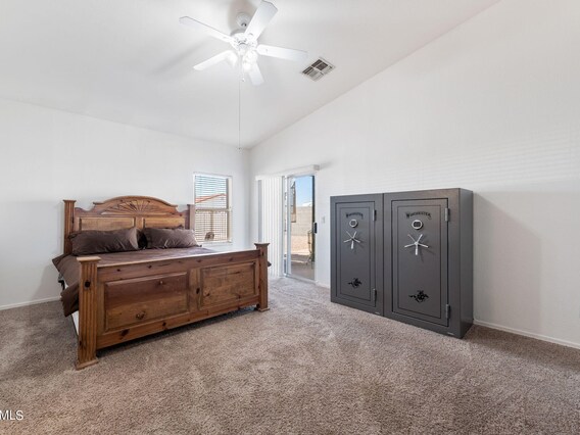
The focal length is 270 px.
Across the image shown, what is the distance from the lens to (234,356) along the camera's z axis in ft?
7.28

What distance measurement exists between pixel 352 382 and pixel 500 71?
3212 mm

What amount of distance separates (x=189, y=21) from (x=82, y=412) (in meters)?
2.68

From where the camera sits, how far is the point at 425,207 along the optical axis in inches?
115

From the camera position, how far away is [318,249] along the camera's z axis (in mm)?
4580

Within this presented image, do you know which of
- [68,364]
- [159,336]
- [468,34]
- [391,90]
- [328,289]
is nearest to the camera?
[68,364]

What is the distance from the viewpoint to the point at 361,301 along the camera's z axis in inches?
135

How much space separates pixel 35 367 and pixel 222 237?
3726 millimetres

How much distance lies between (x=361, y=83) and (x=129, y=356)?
13.9 feet

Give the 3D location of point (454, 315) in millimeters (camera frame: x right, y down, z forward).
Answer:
(1562, 929, 2689)

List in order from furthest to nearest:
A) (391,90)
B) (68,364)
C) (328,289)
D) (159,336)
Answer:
(328,289)
(391,90)
(159,336)
(68,364)

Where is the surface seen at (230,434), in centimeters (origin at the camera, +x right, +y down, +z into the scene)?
(-32, 115, 144)

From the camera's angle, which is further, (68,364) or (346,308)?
(346,308)

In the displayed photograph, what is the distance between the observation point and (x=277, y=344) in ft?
8.04

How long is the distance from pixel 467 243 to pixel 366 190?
1448mm

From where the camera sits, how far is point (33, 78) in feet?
9.44

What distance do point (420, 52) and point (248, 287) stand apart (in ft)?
11.4

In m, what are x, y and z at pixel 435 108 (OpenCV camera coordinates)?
(1.68, -1.27, 3.28)

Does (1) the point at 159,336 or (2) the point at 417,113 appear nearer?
(1) the point at 159,336

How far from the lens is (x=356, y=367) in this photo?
6.96 ft

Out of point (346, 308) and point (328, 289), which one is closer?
point (346, 308)

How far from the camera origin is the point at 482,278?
299 cm

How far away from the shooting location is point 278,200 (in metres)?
5.23
